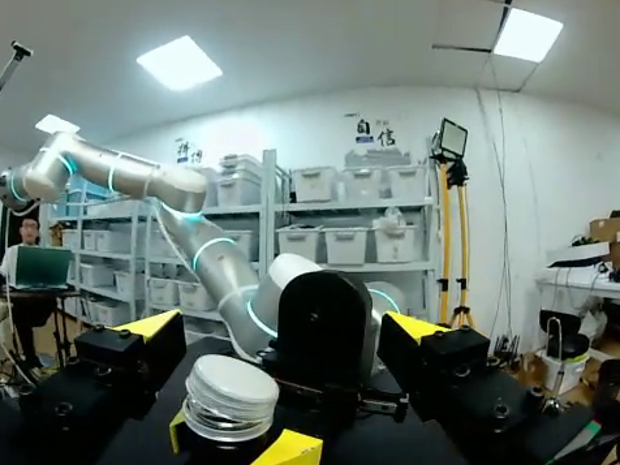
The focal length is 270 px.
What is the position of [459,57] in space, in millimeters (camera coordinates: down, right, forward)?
(-1504, 1366, 1802)

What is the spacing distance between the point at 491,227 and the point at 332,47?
6.647ft

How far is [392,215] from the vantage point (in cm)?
161.6

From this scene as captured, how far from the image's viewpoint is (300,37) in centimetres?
176.1

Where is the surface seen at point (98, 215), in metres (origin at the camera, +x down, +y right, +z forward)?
(-0.166, -2.341, 2.390)

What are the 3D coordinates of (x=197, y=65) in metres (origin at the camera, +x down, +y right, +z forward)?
(-1.430, -0.940, 1.893)

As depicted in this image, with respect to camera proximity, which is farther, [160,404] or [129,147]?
[129,147]

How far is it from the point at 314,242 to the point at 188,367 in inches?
52.88

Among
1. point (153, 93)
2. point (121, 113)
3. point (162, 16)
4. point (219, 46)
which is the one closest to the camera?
point (162, 16)

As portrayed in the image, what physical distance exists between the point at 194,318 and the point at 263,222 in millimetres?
977

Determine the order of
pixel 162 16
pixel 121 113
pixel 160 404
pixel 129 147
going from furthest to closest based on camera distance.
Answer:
pixel 129 147 > pixel 121 113 > pixel 162 16 > pixel 160 404

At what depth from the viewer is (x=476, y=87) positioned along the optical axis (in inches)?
85.06

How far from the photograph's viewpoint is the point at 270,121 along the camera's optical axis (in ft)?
8.521

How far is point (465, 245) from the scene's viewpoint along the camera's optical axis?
1767mm

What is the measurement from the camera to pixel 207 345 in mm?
645

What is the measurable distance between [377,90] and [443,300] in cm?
199.4

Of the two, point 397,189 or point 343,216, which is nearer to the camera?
point 397,189

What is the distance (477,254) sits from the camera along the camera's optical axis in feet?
6.669

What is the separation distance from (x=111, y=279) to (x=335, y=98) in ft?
10.145

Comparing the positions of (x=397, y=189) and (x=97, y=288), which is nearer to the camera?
(x=397, y=189)

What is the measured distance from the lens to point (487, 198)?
206.0 cm

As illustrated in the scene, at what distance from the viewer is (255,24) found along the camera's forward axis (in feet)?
5.224

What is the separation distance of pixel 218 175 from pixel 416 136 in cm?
177.0
